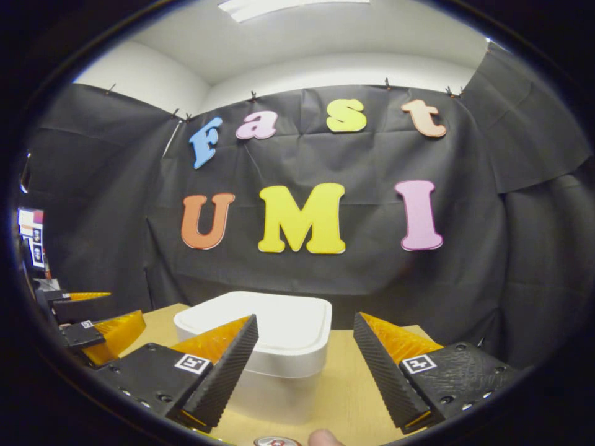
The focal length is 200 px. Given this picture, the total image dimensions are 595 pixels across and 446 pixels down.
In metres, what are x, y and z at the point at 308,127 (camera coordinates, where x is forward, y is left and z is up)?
(0.835, -0.048, 0.519)

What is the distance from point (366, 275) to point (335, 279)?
115 millimetres

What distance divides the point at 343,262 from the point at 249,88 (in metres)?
1.541

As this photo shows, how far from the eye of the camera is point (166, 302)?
82.5 centimetres

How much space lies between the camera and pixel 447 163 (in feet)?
1.938

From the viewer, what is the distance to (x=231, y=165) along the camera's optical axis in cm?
90.3

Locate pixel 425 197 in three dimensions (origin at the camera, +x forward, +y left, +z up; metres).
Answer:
(0.618, -0.476, 0.112)

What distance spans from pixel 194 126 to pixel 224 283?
3.652ft

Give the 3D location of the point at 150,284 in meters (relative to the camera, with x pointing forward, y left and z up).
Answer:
(0.832, 0.840, -0.382)

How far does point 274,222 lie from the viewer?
791 millimetres

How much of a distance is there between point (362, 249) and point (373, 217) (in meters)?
0.144

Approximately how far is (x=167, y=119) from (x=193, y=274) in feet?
3.855

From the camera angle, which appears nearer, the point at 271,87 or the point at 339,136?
the point at 339,136

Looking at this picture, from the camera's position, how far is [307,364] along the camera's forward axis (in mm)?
154

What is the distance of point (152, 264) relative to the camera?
84.7 cm

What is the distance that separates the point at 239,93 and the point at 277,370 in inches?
68.99

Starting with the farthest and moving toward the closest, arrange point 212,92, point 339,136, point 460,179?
point 212,92, point 339,136, point 460,179

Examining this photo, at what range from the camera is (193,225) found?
88.0cm

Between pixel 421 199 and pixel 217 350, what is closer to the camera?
pixel 217 350

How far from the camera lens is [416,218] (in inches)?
24.38

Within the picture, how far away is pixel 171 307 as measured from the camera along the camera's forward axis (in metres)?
0.721

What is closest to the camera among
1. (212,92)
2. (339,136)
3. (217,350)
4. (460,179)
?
(217,350)

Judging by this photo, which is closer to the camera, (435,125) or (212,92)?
(435,125)
